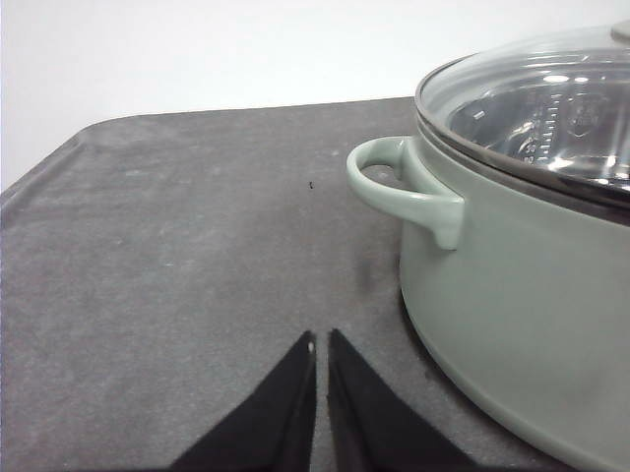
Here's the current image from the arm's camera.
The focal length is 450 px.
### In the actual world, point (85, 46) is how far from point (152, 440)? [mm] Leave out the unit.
642

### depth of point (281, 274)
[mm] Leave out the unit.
350

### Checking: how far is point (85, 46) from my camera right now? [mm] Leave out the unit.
670

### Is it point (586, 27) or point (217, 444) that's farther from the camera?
point (586, 27)

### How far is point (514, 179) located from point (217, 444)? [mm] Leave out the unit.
128

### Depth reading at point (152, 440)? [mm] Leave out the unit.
237

